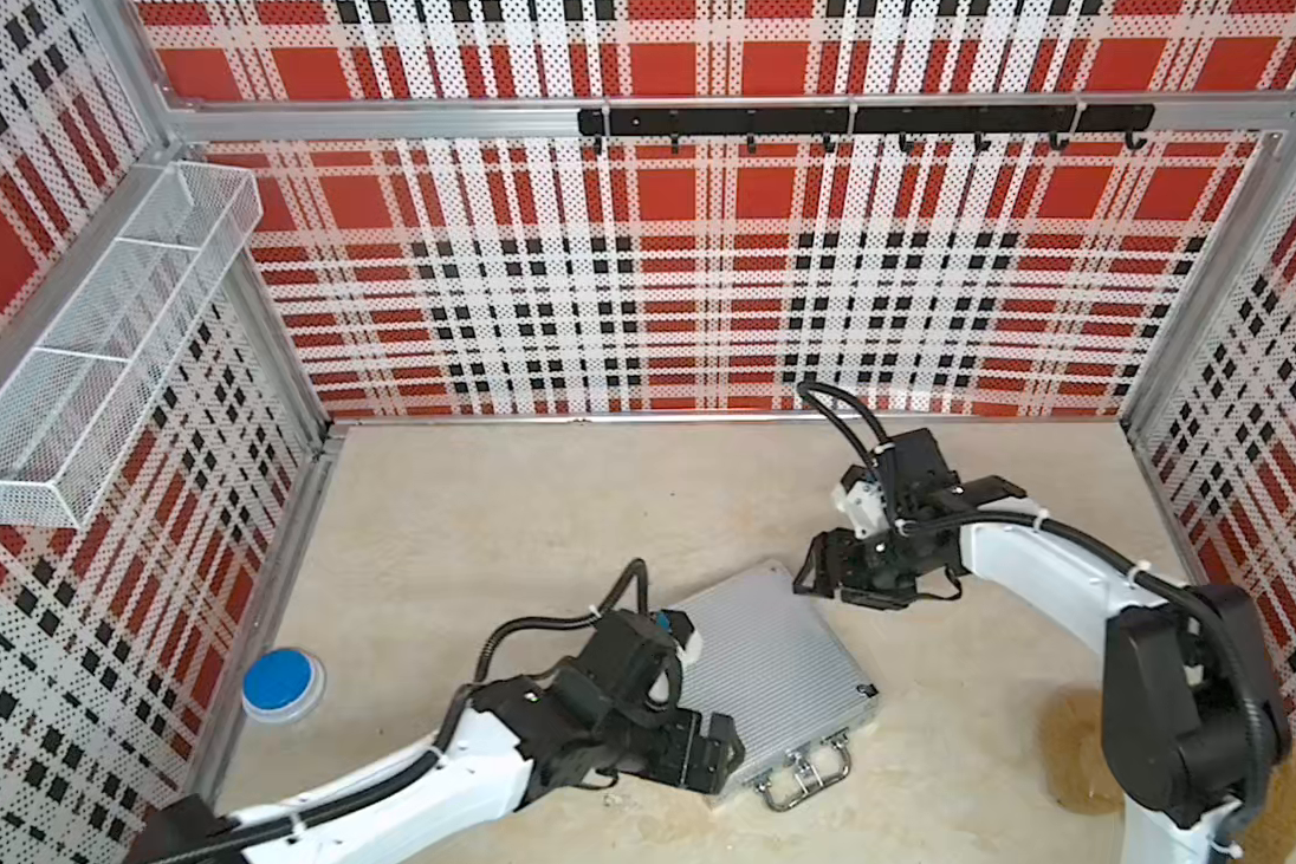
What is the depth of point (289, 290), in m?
1.09
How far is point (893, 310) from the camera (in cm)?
115.7
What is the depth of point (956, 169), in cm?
98.8
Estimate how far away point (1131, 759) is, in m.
0.54
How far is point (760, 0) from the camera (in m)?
0.84
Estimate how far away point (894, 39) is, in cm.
86.8
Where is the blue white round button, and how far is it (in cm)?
(278, 690), 94.3 cm
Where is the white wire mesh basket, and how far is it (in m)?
(43, 454), 0.691 m
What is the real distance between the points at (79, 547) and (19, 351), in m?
0.19
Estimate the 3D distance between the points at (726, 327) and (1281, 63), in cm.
66.2
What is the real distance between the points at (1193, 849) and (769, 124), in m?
0.75
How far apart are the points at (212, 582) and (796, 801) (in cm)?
71.7
